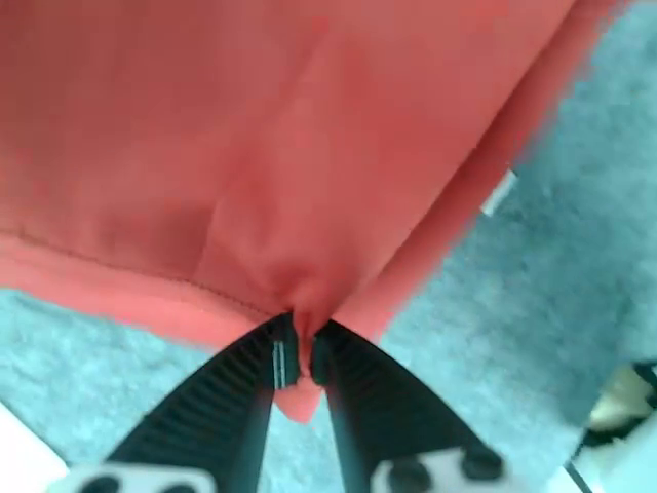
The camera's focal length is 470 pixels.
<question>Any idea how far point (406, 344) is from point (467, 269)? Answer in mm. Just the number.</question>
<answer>37</answer>
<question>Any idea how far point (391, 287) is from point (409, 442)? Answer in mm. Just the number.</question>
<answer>66</answer>
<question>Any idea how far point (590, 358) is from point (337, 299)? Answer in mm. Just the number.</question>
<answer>127</answer>
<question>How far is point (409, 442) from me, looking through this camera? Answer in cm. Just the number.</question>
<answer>8.4</answer>
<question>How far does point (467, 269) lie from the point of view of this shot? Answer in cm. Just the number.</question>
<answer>15.7</answer>
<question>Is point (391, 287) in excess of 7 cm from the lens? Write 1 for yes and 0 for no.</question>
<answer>1</answer>
